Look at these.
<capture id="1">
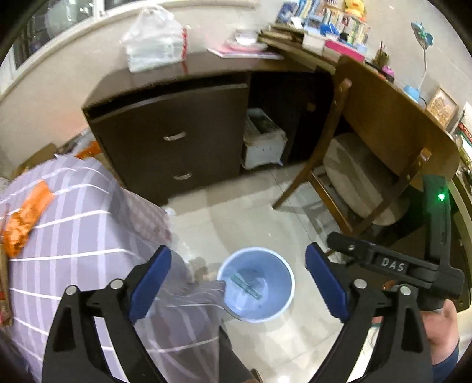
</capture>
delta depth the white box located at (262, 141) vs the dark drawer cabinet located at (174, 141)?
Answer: It's 238 mm deeper.
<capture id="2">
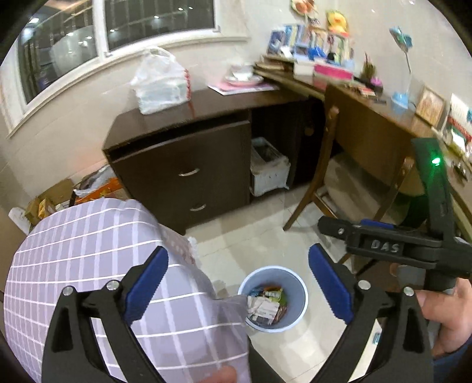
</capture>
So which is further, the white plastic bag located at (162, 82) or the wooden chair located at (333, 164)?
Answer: My answer is the wooden chair.
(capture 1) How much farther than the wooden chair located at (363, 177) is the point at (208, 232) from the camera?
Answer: The gap is 288 mm.
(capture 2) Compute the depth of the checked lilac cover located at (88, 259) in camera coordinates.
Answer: It's about 176 mm away.
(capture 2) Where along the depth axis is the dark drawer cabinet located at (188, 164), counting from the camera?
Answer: The camera is 694 mm from the dark drawer cabinet located at (188, 164).
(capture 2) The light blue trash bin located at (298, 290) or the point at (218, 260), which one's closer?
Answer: It's the light blue trash bin located at (298, 290).
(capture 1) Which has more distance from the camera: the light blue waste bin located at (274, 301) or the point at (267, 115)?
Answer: The point at (267, 115), I'd say.
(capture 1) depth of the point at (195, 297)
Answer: It's roughly 169 mm from the lens.
